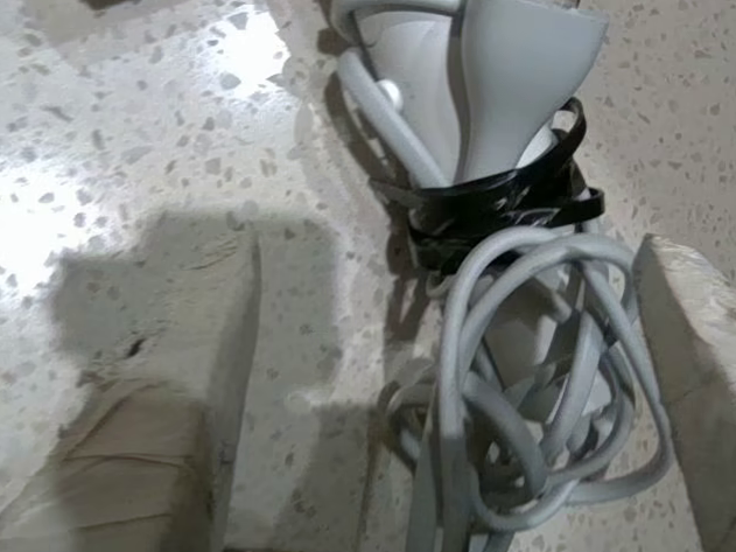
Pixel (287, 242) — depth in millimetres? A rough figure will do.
202 millimeters

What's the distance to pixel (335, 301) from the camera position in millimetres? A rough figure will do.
206 millimeters

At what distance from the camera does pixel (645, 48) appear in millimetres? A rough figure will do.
235 millimeters

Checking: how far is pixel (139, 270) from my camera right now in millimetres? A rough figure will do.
190 millimeters

